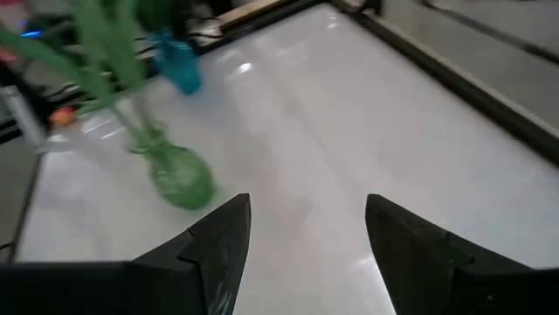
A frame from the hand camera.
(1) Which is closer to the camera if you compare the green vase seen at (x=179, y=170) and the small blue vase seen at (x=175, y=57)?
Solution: the green vase
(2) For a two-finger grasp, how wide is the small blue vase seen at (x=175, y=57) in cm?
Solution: 7.6 centimetres
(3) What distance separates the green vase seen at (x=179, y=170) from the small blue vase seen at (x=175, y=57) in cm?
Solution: 29.0 centimetres
